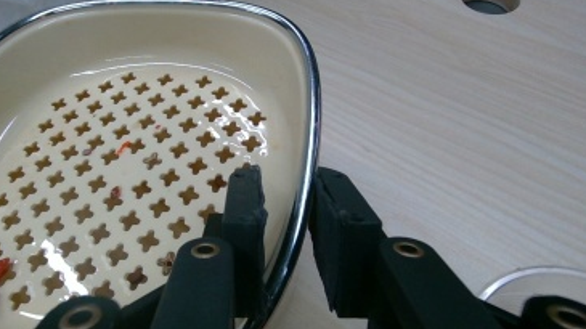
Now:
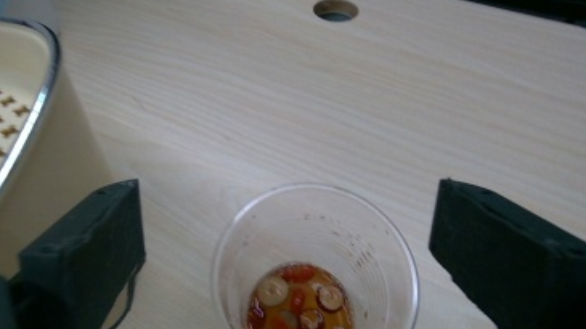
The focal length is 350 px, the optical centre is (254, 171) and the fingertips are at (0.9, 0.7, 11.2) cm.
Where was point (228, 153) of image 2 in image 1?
[369, 167]
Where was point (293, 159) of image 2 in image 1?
[444, 183]
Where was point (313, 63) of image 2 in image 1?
[465, 66]
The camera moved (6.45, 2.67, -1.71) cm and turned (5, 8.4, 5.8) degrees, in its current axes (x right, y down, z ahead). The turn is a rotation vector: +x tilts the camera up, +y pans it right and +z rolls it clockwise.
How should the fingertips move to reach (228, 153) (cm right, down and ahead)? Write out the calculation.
Match in image 1: (369, 167)
Lens distortion: small
Corrected for the turn = (369, 167) rotated by (-5, -8.4, -5.8) degrees = (315, 189)
Parallax in x = 315 - 228 = 87 px
Pixels from centre = 315 - 254 = 61 px
Depth = (focal length × move right - pixels from centre × move ahead) / parallax = (350 × 6.45 - 61 × (-1.71)) / 87 = (2257.5 - (-104.31)) / 87 = 2361.81 / 87 = 27.1 cm
Right of the camera = (x - centre x) × depth / focal length = (228 - 254) × 27.1 / 350 = -2.0 cm
Down from the camera = (y - centre y) × depth / focal length = (153 - 171) × 27.1 / 350 = -1.4 cm
Offset = (right, down, depth) - fingertips = (-2.0, -1.4, 27.1) - (0.9, 0.7, 11.2) = (-2.9, -2.1, 15.9) cm
Is that point where the fingertips would close? no
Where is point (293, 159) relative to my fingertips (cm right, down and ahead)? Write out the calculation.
Match in image 1: (444, 183)
Lens distortion: small
Corrected for the turn = (444, 183) rotated by (-5, -8.4, -5.8) degrees = (384, 196)
Parallax in x = 384 - 293 = 91 px
Pixels from centre = 384 - 254 = 130 px
Depth = (focal length × move right - pixels from centre × move ahead) / parallax = (350 × 6.45 - 130 × (-1.71)) / 91 = (2257.5 - (-222.3)) / 91 = 2479.8 / 91 = 27.3 cm
Right of the camera = (x - centre x) × depth / focal length = (293 - 254) × 27.3 / 350 = 3.0 cm
Down from the camera = (y - centre y) × depth / focal length = (159 - 171) × 27.3 / 350 = -0.9 cm
Offset = (right, down, depth) - fingertips = (3.0, -0.9, 27.3) - (0.9, 0.7, 11.2) = (2.1, -1.6, 16.1) cm
Is that point where the fingertips would close? no
